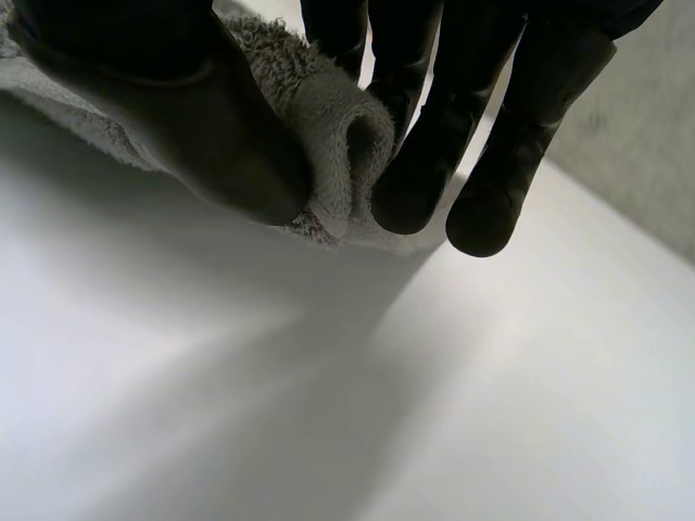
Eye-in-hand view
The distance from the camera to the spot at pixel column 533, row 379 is 31.9 centimetres.
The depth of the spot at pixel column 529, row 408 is 29.8 centimetres.
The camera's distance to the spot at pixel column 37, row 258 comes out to 27.4 centimetres.
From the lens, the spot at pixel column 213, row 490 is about 22.4 centimetres away.
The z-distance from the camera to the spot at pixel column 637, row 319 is 39.8 centimetres.
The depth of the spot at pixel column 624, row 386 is 33.1 centimetres.
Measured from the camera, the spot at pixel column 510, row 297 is 38.1 centimetres away.
